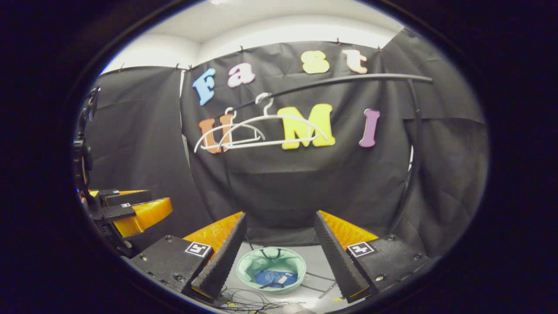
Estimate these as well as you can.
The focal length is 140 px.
Input: Which one is closer to the lens, the hamper located at (249, 264) or the spot at pixel (318, 170), in this image?
Output: The nearer one is the hamper located at (249, 264).
Input: In terms of distance to the camera, which is greater: the spot at pixel (309, 236) or the spot at pixel (178, 163)?
Output: The spot at pixel (309, 236) is deeper.
Input: Where along the depth axis is the spot at pixel (233, 80), counting from the camera? A rough figure will do.
Output: It's roughly 80 centimetres from the lens.
